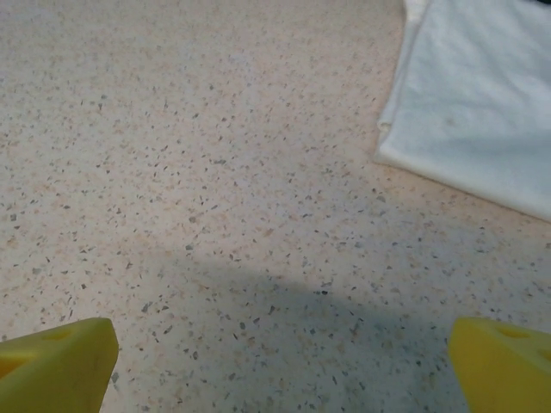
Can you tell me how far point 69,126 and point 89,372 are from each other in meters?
0.20

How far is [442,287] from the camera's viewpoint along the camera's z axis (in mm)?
171

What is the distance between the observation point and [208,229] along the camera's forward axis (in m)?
0.19

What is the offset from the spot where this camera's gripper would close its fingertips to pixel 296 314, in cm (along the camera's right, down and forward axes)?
(0.8, 1.6, 6.9)

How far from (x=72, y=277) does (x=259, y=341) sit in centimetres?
10.0

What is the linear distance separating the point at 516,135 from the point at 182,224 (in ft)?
0.70

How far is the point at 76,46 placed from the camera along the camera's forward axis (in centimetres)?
27.5

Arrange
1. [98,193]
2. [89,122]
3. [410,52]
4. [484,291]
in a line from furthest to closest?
1. [410,52]
2. [89,122]
3. [98,193]
4. [484,291]

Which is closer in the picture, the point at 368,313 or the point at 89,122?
the point at 368,313

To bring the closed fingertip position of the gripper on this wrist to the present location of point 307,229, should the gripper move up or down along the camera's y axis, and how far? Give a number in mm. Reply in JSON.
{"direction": "up", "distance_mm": 24}

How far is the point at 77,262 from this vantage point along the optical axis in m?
0.17

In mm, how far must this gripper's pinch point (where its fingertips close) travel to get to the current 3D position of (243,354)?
68

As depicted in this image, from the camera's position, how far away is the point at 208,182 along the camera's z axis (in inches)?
8.01

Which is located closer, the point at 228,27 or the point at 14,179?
the point at 14,179

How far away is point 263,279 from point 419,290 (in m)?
0.08

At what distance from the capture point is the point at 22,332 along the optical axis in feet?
0.51

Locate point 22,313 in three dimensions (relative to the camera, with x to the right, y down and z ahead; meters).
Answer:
(-0.121, 0.049, 0.158)

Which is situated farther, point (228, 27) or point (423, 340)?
point (228, 27)

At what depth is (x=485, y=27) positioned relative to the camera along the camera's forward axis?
10.38 inches

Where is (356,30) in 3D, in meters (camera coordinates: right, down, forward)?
(0.072, -0.161, 0.300)

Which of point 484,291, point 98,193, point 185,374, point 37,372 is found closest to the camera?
point 37,372

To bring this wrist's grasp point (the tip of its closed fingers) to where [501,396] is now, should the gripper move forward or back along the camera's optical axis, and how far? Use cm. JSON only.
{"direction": "back", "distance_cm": 2.0}

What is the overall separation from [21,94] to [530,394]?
0.32 m

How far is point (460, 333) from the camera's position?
0.290ft

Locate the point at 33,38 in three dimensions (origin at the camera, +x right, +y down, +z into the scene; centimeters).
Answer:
(-20.4, -14.4, 28.0)

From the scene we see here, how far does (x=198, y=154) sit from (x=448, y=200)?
0.16m

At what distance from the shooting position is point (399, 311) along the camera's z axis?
6.47 inches
